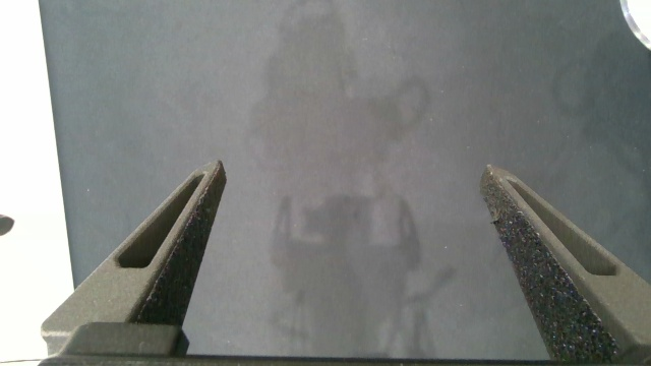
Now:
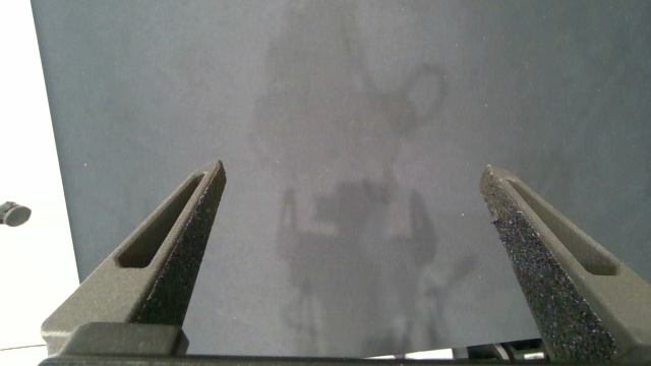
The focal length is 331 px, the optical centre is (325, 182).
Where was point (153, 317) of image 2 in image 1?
on the gripper
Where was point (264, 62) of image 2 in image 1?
[259, 73]
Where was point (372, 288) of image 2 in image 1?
[361, 292]
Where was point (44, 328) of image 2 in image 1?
on the gripper
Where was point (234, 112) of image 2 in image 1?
[229, 121]
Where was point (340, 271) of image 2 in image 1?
[330, 276]
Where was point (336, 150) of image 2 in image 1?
[327, 160]
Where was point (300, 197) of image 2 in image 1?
[292, 204]
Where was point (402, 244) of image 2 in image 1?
[389, 250]
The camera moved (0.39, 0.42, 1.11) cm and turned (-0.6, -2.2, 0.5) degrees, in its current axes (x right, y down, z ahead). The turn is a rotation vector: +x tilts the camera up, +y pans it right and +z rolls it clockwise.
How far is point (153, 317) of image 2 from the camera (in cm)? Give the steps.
In image 1: it moves with the camera, so can't triangulate
Depth by eye ≈ 7.2 cm
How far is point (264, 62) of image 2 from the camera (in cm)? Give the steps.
In image 1: (259, 73)
Lens distortion: small
Corrected for the turn = (259, 73) rotated by (0.6, 2.2, -0.5) degrees = (271, 70)
Shift in y = 70 - 62 = 8 px, too small to triangulate
Depth by eye ≈ 29.1 cm
